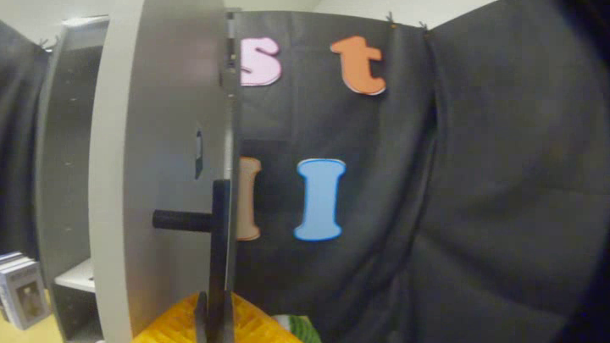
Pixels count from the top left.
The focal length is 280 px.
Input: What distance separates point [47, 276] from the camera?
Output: 13.1 in.
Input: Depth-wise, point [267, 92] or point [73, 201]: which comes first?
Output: Going with point [73, 201].
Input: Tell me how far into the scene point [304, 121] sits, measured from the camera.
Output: 32.0 in from the camera.
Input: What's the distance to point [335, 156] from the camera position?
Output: It's 32.1 in away.
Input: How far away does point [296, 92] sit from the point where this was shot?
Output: Looks like 32.0 in.
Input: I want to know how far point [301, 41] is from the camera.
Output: 32.1 in, roughly.
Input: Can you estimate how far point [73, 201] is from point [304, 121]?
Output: Straight line: 26.4 in.
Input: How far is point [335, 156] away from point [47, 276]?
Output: Around 32.0 in.
